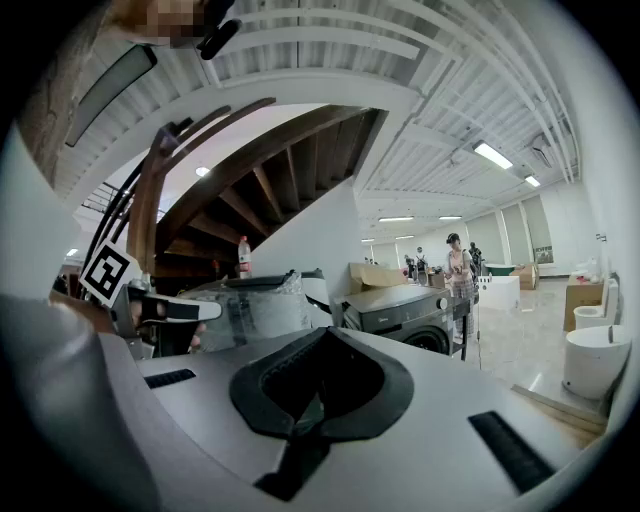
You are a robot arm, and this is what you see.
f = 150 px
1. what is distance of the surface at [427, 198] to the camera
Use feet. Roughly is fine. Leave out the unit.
11
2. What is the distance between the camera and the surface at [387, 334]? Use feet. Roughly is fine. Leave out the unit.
2
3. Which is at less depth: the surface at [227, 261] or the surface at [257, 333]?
surface at [257, 333]
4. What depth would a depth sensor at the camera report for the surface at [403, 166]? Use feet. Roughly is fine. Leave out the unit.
7
